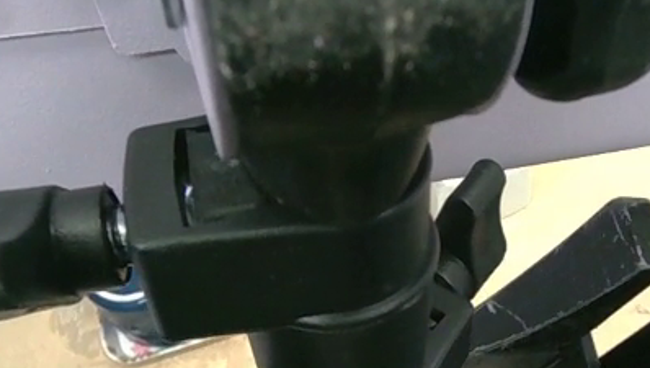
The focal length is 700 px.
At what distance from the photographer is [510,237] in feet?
2.043

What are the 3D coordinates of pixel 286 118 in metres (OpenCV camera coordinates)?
(-0.002, -0.004, 0.050)

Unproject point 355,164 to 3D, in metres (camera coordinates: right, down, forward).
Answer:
(0.003, -0.001, 0.056)

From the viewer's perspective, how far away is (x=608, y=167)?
2.136 ft

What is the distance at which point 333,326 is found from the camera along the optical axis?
0.231 ft

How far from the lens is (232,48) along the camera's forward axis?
0.047 meters

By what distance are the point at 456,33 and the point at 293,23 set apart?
0.035 feet

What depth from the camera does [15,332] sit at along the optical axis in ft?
2.033

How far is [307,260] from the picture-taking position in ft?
0.212

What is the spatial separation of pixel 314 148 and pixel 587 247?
14.1 cm

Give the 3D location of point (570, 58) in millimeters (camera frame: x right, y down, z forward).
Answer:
(19, -10, 54)

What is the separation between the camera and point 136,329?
22.40 inches

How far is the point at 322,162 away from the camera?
0.056 metres

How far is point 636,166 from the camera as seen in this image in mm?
649
